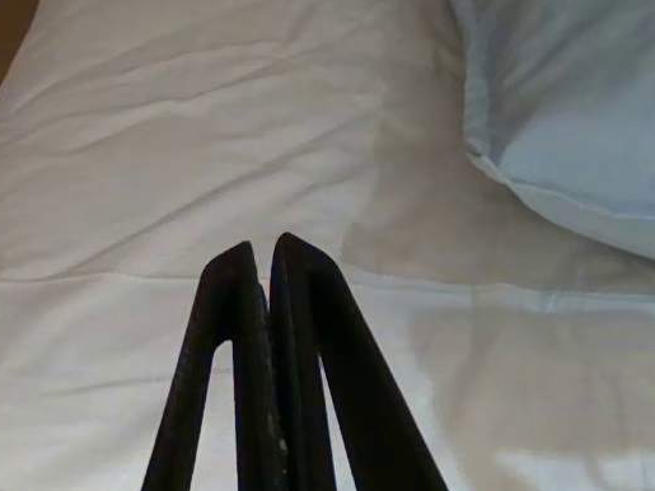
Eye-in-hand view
Of the pillow at (650, 65) and the surface at (352, 163), the one nearer the lens is the pillow at (650, 65).
From where the picture was taken, the surface at (87, 32) is about 725 millimetres away.
The distance between the lens and the surface at (84, 34) is 721 millimetres.
Measured from the camera, the surface at (505, 462) is 415 millimetres away.
The distance from the pillow at (650, 65) to the surface at (352, 163) is 206 millimetres.
From where the picture was taken, the surface at (511, 165) is about 402 millimetres away.
The camera sees the surface at (145, 303) at a depth of 466 millimetres.
The photo places the surface at (616, 122) at a depth of 420 millimetres.
